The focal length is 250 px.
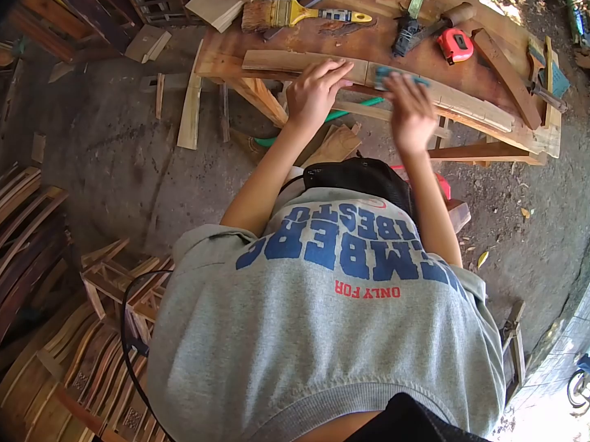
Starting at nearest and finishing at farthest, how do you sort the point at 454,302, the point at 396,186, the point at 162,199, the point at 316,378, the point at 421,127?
the point at 316,378
the point at 454,302
the point at 421,127
the point at 396,186
the point at 162,199

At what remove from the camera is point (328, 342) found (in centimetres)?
16.7

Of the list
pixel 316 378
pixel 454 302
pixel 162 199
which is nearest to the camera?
pixel 316 378

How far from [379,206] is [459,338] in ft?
0.674

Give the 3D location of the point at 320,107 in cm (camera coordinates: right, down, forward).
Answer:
(3.5, -17.0, 34.4)

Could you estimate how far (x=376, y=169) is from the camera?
399 millimetres

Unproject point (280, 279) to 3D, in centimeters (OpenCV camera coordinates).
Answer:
(-1.2, 4.6, 19.1)

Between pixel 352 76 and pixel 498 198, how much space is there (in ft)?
4.535

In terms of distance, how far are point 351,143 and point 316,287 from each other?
3.684 ft

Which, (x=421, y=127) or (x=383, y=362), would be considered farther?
(x=421, y=127)

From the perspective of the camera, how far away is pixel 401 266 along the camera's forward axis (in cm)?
22.4

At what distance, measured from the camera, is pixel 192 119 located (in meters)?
1.217

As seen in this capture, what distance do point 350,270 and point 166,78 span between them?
1500mm

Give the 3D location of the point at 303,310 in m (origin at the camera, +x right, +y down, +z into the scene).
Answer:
(0.005, 0.066, 0.177)

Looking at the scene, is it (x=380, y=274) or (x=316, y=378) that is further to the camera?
(x=380, y=274)

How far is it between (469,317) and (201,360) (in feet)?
0.822

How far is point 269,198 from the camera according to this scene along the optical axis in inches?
14.49

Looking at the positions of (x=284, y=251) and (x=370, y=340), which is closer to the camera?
(x=370, y=340)

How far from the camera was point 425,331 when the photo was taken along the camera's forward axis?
0.567 ft

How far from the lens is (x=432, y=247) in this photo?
1.146 ft

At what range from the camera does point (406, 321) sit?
0.182 meters

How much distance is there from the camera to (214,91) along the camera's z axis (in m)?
1.145

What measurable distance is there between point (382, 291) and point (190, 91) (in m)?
1.385
